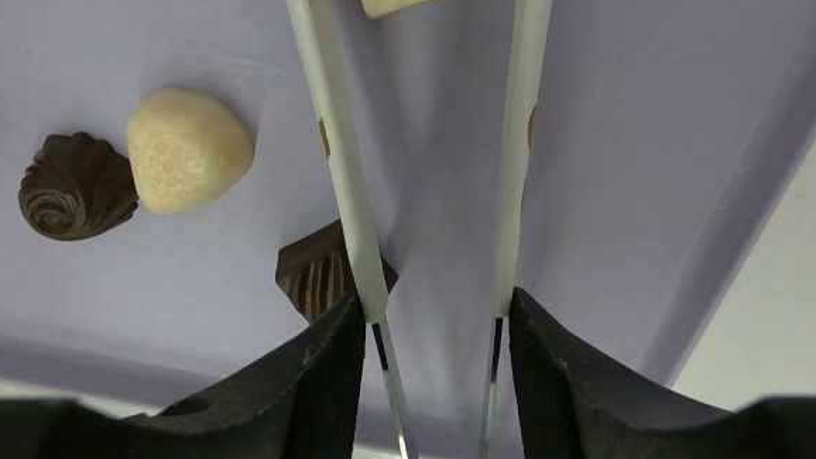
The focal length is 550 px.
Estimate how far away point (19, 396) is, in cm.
19.5
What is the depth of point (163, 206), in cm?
14.2
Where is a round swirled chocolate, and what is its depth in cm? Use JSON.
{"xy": [75, 194], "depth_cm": 14.1}
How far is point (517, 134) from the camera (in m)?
0.142
